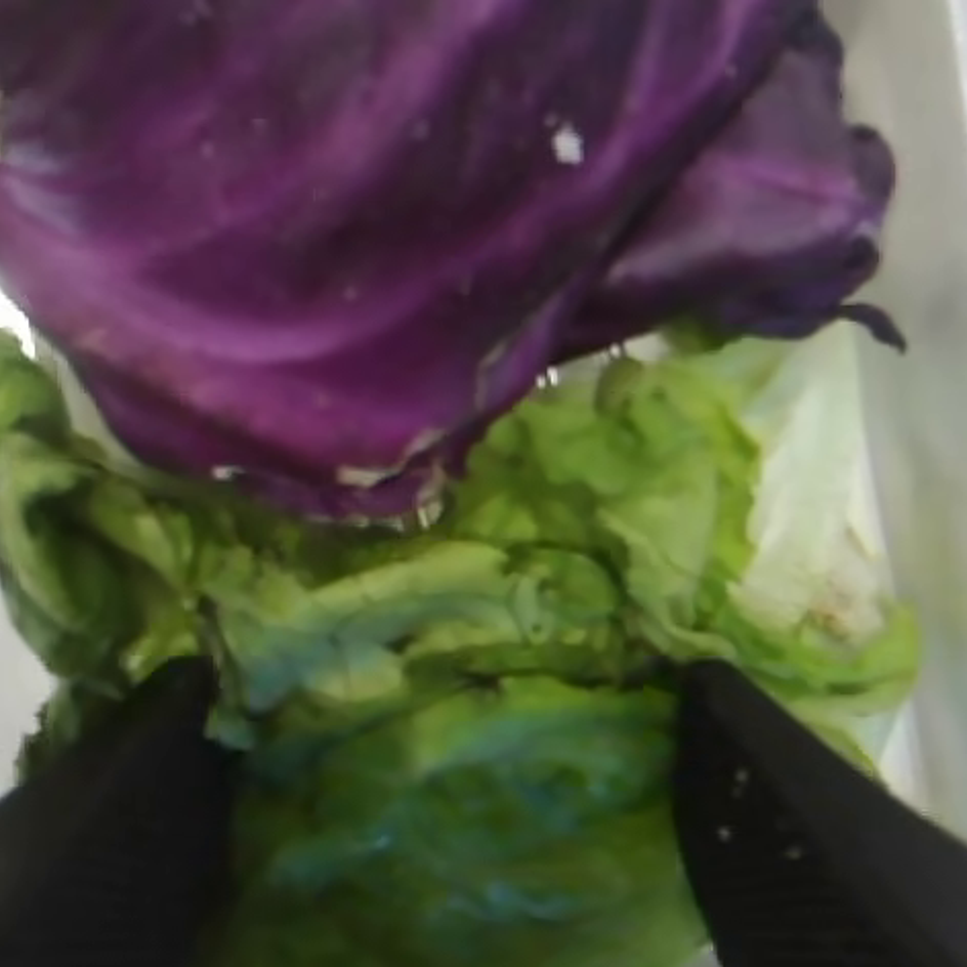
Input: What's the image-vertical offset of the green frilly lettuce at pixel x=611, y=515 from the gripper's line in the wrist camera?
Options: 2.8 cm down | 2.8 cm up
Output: 2.8 cm up
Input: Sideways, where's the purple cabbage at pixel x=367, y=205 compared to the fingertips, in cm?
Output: 0.8 cm to the left
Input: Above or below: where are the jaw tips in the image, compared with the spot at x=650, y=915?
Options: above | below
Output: above
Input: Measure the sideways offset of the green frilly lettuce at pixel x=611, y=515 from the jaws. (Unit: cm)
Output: 1.8 cm to the right
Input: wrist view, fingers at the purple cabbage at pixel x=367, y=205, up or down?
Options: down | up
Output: up
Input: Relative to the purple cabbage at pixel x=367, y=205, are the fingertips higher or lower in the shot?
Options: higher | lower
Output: lower
